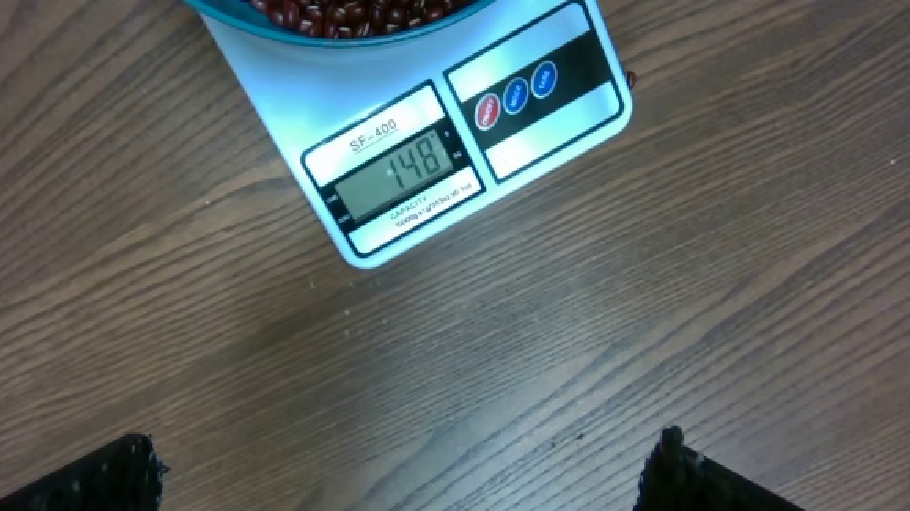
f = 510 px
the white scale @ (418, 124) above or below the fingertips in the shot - Above.
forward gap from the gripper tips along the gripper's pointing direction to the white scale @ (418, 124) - 6.6 inches.
